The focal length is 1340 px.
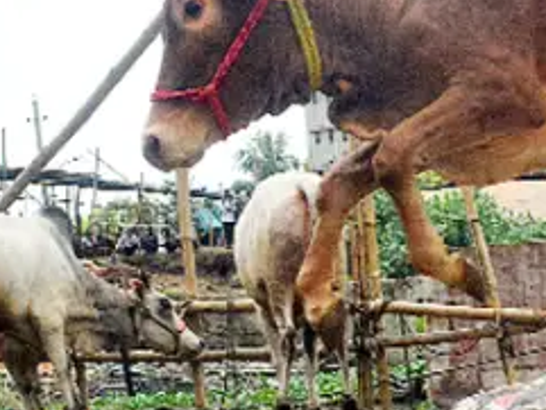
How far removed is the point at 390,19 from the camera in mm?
3684

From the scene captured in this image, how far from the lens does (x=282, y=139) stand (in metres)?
37.5

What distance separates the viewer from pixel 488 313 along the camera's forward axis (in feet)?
26.1

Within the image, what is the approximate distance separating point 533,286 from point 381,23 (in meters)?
8.23

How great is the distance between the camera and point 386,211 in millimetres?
17520

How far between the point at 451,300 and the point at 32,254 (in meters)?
4.23

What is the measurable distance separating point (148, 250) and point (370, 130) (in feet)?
52.0

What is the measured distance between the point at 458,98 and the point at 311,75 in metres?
0.46

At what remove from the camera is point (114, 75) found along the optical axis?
24.5ft

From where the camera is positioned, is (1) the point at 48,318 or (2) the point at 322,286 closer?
(2) the point at 322,286

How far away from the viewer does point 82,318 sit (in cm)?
1091

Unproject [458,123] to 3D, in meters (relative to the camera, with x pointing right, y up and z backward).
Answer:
(0.48, 0.21, -3.45)

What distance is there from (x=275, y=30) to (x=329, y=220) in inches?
22.4

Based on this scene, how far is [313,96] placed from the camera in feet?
12.7

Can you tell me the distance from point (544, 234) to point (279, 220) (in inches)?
295

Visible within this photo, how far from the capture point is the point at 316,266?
11.6ft

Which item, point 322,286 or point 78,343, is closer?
point 322,286

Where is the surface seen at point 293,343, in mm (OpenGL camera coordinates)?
(153, -1044, -10155)

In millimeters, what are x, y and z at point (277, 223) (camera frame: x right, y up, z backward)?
(32, -132, -9829)

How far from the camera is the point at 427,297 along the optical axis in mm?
13254
